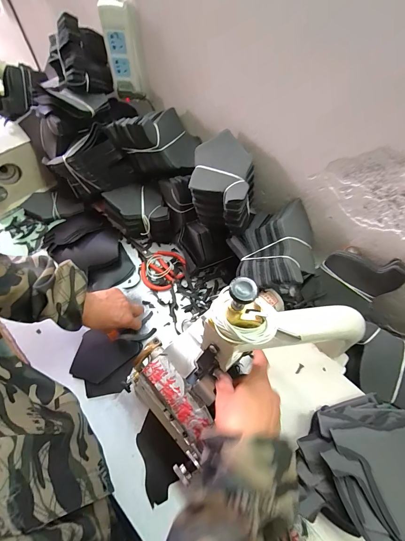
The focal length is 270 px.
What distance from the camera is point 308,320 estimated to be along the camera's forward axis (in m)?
0.322

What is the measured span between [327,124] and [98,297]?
833 mm

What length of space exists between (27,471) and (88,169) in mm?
515

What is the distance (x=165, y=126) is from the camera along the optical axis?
555mm

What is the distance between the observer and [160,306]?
603 millimetres

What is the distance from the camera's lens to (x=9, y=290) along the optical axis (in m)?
0.372

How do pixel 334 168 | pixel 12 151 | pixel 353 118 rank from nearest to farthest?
pixel 334 168 < pixel 12 151 < pixel 353 118

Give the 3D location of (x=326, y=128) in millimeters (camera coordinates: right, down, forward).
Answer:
(385, -441, 838)

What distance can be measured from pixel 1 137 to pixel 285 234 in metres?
0.723

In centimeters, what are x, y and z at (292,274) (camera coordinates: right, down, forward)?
(14.0, 0.5, 41.8)

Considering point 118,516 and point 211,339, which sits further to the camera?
point 118,516

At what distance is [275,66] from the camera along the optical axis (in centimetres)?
62.0

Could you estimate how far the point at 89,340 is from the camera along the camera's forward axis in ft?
1.778

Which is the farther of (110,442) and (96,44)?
(96,44)

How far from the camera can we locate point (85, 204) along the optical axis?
28.66 inches

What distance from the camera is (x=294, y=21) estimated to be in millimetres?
535

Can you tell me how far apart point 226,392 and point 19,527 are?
0.703 ft

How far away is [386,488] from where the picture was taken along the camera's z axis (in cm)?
29.4

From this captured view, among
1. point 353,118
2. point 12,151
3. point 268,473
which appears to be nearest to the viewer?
point 268,473

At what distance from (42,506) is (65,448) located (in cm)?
7.2

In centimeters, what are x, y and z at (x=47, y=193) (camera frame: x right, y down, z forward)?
(-43.6, -21.8, 76.2)

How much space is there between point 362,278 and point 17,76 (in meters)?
0.900

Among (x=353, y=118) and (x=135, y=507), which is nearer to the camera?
(x=135, y=507)
